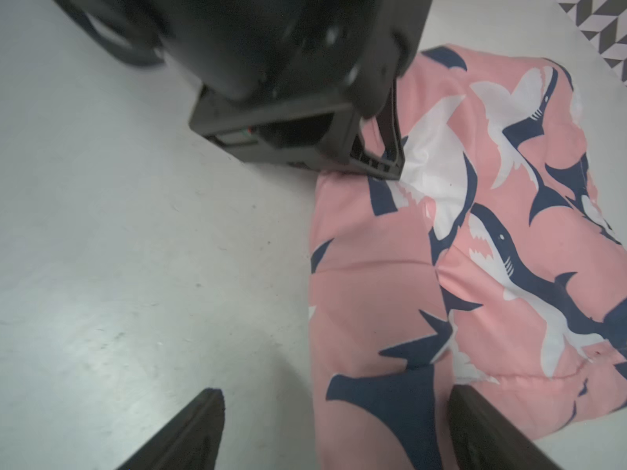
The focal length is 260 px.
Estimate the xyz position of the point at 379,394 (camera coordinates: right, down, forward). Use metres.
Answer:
(0.024, 0.054, 0.094)

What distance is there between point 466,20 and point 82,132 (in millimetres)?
376

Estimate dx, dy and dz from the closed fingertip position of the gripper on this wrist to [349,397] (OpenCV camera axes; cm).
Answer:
(1.1, 0.4, 0.5)

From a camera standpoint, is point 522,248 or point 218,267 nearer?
point 218,267

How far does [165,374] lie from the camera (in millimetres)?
131

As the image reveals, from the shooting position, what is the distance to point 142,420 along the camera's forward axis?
0.406 feet

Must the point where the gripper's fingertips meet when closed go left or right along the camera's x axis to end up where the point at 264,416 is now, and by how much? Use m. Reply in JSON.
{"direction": "left", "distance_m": 0.029}

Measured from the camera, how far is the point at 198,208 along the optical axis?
15.7 cm

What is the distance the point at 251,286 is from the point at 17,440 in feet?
0.381

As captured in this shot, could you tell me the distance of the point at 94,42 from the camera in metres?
0.165

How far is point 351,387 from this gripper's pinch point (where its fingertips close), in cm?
1.3

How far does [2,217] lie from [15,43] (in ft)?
0.329

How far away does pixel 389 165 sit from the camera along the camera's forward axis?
140 millimetres

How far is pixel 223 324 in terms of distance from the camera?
0.473 ft

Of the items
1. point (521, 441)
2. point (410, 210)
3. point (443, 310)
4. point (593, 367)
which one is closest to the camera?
point (521, 441)

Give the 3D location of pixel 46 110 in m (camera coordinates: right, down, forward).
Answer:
(-0.151, -0.066, 0.147)

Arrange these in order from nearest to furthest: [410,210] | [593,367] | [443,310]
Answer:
[443,310] < [410,210] < [593,367]

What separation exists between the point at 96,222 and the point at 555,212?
302 millimetres

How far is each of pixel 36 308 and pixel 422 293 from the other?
180 millimetres

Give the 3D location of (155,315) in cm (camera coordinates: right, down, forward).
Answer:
(-8.3, 4.0, 13.6)

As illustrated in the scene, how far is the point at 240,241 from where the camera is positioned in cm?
15.8

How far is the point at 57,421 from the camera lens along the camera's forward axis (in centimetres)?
11.4

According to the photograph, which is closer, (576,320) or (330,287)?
(330,287)

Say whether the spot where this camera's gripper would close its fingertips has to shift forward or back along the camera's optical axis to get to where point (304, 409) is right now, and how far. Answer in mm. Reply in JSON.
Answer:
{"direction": "forward", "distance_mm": 53}

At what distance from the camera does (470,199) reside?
6.71 inches

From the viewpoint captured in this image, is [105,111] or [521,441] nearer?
[521,441]

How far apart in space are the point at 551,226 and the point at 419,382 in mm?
180
